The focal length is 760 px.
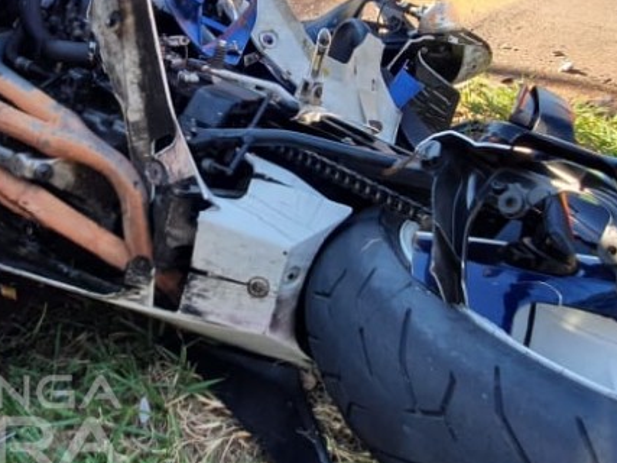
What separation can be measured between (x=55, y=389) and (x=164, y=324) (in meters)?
0.27

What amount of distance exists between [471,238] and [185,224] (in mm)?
531

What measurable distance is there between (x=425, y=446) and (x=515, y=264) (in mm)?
392

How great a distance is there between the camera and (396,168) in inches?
58.1

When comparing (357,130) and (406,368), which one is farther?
(357,130)

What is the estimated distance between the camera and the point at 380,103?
2199 millimetres

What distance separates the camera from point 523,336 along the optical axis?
142 centimetres

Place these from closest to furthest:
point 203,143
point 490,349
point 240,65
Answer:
point 490,349, point 203,143, point 240,65

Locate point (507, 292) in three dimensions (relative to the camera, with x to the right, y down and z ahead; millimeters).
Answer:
(351, 104, 1410)

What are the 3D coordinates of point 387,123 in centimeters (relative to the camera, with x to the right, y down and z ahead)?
(22, -32, 220)

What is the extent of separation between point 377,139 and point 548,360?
644 millimetres

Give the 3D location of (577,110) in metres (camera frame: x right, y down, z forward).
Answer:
(1.15, -0.53, 3.33)

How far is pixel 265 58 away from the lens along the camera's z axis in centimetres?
199

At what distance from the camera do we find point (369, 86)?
7.08 ft

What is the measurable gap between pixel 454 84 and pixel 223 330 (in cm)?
153

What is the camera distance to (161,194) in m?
1.37

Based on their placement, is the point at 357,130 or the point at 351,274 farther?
the point at 357,130

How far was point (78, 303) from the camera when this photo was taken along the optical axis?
1.76 metres

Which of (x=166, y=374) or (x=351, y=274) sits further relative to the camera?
(x=166, y=374)

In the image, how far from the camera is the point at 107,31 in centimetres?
130

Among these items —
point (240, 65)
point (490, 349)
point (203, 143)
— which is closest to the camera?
point (490, 349)

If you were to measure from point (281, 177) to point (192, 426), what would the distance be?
53cm

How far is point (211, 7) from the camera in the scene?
227 cm
